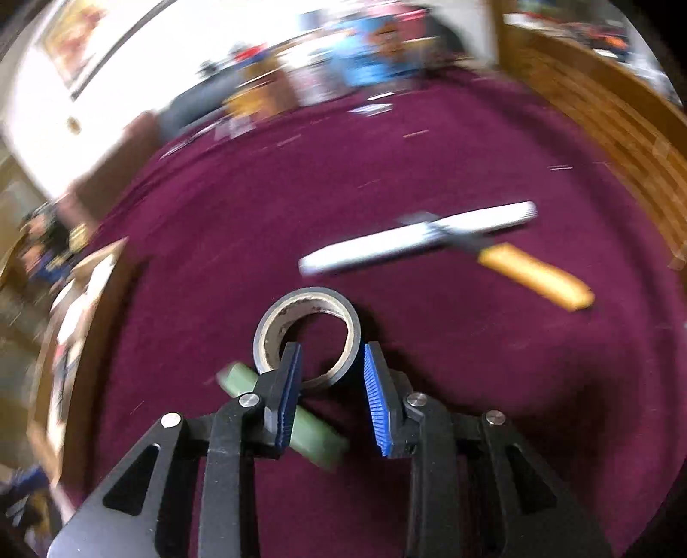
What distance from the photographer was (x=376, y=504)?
89 mm

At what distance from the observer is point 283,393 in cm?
8.2

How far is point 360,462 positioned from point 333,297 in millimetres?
86

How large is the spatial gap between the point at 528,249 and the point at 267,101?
0.405 metres

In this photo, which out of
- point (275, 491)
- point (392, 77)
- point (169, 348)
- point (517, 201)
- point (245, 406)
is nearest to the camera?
point (245, 406)

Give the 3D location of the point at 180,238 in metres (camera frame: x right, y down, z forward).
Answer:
(-0.164, -0.048, 0.258)

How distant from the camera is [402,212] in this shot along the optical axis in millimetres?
176

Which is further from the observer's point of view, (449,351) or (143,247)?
(143,247)

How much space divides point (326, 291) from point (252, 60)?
0.384 m

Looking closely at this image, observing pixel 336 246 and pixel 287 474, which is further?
pixel 336 246

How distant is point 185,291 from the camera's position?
0.678ft

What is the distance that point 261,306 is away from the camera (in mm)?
171

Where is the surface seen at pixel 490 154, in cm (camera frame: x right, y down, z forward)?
(14.1, -11.1, 18.1)

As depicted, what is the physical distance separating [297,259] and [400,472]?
0.147m

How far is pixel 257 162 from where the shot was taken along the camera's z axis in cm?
29.0

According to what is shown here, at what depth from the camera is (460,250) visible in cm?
14.4

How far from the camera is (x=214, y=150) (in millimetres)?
382

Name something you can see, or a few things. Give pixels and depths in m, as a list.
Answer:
- green stick (317,434): 0.107 m
- white marker (387,245): 0.147 m
- dark tape roll (275,316): 0.141 m
